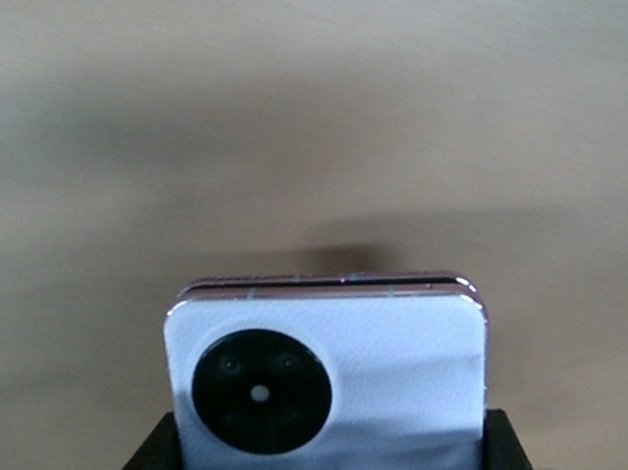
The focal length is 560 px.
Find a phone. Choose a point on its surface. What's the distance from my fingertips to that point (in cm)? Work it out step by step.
Where the fingertips would meet: at (336, 427), depth ≈ 16.4 cm
Phone: at (326, 380), depth ≈ 12.7 cm
Ahead = object depth − fingertip depth = 12.7 − 16.4 = -3.7 cm
Right of the fingertips ≈ 0.0 cm
Down from the fingertips ≈ -2.4 cm
Distance = √(ahead² + right² + down²) = √((-3.7)² + 0.0² + (-2.4)²) = 4.4 cm
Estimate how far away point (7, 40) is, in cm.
15.4
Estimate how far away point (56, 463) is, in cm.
19.8
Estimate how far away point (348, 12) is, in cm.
15.7
